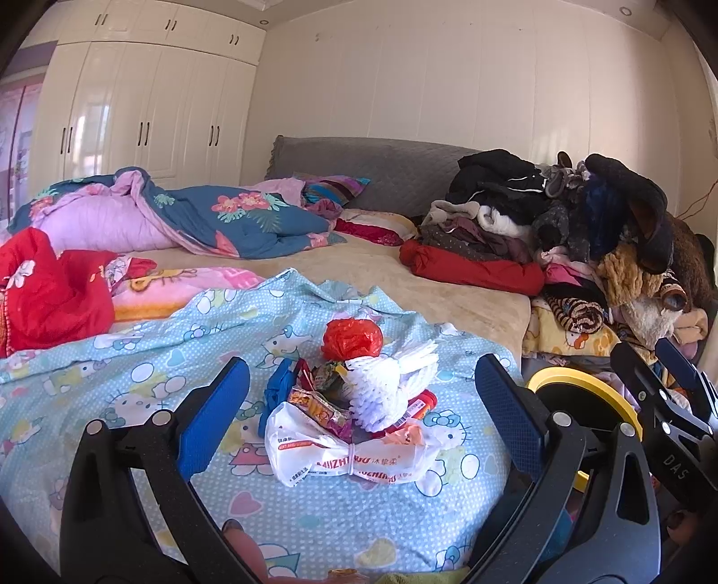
If you measured straight from the surface at (424, 356) to the blue cartoon-print sheet @ (135, 359) with a ruler, what would you get? No need to be exact. Answer in a sentence.

Taking depth into account, the surface at (424, 356) and the blue cartoon-print sheet @ (135, 359) are 40 centimetres apart.

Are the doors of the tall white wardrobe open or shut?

The wardrobe doors are shut.

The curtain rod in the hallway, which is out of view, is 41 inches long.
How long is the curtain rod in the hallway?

41 inches

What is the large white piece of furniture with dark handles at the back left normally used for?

It is normally used for storing clothes and other household belongings.

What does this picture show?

It shows a cluttered bedroom with a bed covered in bedding, a big pile of clothes, and a small heap of packets and wrapped items on a blue patterned sheet, with black gripper jaws in the foreground.

